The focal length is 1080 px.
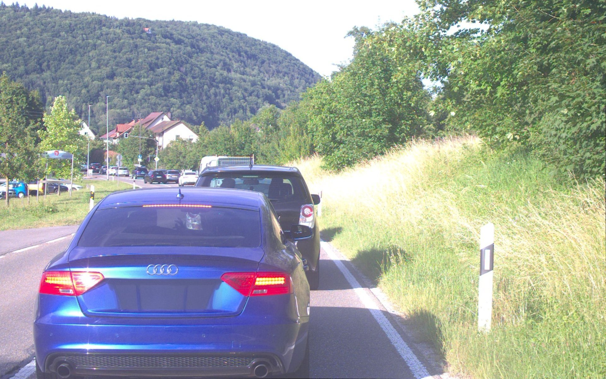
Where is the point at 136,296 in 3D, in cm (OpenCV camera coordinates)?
(-99, 66, 649)

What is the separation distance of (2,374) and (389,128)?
49362 mm

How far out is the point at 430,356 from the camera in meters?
9.23

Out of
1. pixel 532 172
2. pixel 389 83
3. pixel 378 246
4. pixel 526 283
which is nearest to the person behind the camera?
pixel 526 283

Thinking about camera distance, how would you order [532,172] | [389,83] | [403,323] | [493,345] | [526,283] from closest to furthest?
[493,345], [403,323], [526,283], [532,172], [389,83]

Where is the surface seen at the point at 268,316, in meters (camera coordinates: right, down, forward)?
(-0.20, 0.78, 6.53)

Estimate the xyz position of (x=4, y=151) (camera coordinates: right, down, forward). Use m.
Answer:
(-16.04, -1.84, 58.57)

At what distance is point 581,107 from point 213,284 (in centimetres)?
1211

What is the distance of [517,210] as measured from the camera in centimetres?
2065

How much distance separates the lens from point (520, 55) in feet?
80.3

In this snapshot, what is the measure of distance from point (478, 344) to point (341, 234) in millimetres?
16285

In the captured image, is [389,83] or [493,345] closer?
[493,345]

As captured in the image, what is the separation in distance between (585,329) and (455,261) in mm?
7589

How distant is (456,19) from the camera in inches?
1053

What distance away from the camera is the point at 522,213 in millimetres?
20642

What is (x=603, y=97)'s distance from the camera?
60.7 ft

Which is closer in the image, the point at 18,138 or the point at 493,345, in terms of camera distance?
the point at 493,345

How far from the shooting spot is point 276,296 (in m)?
6.59

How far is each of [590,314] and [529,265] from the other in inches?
142

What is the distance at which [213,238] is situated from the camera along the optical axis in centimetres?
648

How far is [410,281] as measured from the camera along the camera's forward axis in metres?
13.5

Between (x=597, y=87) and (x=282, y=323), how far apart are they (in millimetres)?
13488

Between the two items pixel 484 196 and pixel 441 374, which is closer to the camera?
pixel 441 374
